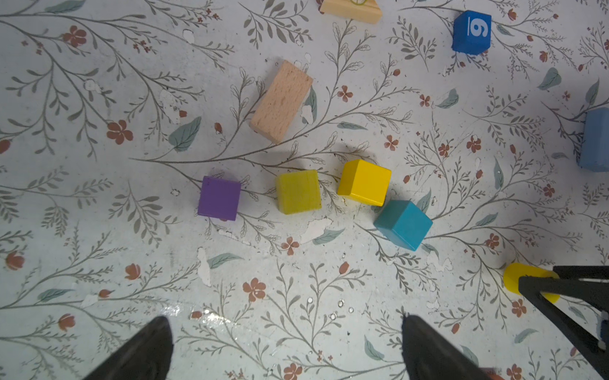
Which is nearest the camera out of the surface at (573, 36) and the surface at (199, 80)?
The surface at (199, 80) is in front.
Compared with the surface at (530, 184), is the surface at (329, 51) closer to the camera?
Yes
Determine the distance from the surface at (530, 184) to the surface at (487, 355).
Close to 174 mm.
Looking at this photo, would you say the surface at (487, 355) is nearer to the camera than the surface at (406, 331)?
No
